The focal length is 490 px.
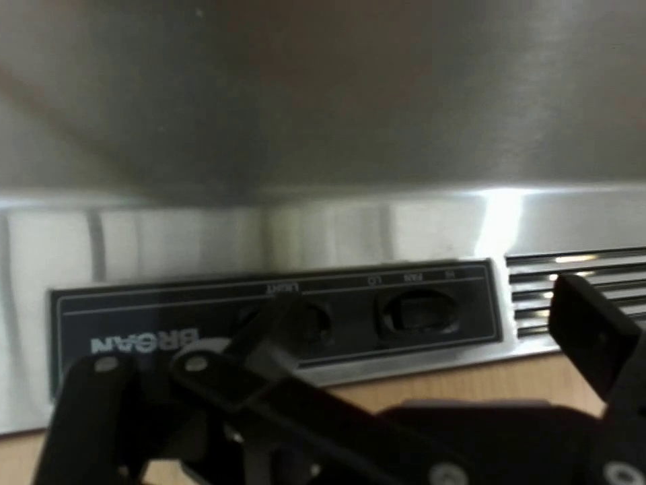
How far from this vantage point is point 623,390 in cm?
9.0

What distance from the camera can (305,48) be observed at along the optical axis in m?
0.108

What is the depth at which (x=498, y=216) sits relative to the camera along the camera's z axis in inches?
7.24

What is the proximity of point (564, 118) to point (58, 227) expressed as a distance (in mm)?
153

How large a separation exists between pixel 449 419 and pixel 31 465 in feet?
0.372

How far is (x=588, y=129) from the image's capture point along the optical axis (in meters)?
0.159

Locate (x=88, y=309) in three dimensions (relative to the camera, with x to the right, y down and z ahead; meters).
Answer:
(-0.066, 0.019, 0.141)

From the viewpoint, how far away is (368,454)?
0.242 ft

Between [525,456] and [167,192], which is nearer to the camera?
[525,456]

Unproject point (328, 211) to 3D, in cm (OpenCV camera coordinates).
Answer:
(0.2, -1.0, 16.5)

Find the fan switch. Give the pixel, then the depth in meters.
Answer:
(422,312), 0.166 meters

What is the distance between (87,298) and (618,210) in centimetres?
19.8

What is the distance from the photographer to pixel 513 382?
0.180 meters

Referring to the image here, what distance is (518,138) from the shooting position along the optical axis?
6.18 inches

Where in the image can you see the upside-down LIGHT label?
[282,287]

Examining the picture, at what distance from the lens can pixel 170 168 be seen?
141 mm

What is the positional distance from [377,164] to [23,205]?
104 millimetres

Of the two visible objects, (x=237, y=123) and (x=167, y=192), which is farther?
(x=167, y=192)

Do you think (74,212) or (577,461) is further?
(74,212)
